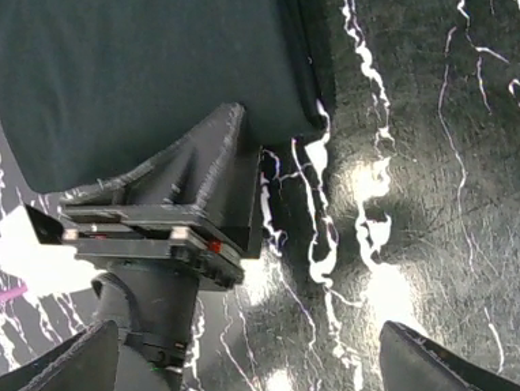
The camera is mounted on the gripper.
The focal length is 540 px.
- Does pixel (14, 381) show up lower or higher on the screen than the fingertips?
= lower
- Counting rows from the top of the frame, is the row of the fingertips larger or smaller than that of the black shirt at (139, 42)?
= larger
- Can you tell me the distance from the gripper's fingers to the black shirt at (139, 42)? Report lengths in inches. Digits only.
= 10.6
